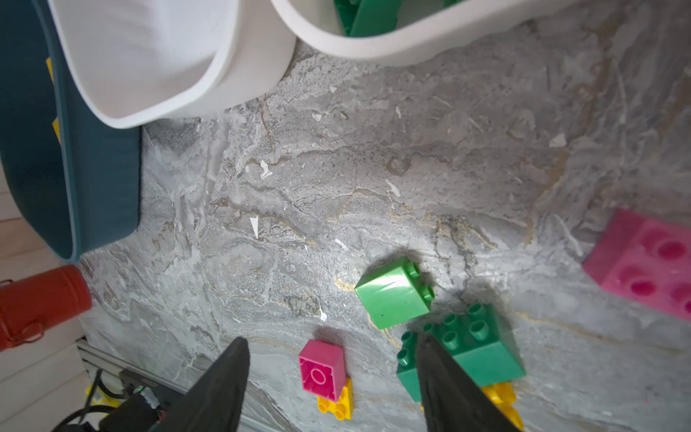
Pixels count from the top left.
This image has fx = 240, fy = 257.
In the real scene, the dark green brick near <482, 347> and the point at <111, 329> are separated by 581 mm, point to point.
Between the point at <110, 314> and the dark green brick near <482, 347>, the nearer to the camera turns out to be the dark green brick near <482, 347>.
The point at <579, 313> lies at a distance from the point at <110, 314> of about 598 mm.
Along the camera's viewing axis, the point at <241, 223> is 220 mm out.
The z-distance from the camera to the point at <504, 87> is 118 mm.
